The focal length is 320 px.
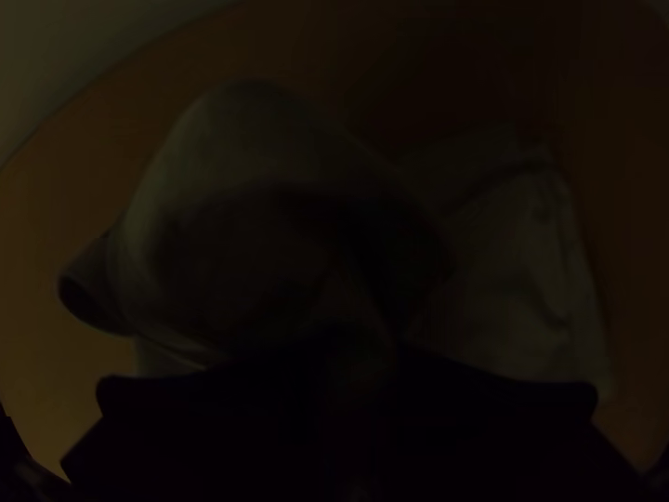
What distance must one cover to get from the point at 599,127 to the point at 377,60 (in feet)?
0.701

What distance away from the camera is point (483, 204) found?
0.202 metres

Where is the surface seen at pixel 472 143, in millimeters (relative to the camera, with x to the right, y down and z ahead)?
(100, -79, 210)

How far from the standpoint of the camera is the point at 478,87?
0.700 feet

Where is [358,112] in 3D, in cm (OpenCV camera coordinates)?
(1.6, -10.0, 21.7)

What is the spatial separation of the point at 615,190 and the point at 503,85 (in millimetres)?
140

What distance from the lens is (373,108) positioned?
0.217 m

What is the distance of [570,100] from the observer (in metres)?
0.207

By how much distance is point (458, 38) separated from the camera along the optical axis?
0.711 ft

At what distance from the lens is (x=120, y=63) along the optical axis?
0.776ft

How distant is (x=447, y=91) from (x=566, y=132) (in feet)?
0.368

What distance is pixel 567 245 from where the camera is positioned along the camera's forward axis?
200 millimetres

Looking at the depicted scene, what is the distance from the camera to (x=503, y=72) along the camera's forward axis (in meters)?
0.213

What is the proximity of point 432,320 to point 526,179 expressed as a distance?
0.422 feet

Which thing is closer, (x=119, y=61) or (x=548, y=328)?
(x=548, y=328)

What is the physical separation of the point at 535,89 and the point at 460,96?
0.078m

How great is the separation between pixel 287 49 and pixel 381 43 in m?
0.077

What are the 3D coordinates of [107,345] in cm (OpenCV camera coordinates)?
(-19.8, 8.1, 21.8)

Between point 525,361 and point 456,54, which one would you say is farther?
point 456,54

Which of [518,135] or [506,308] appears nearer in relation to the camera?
[506,308]

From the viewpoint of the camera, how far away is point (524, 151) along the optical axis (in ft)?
0.679
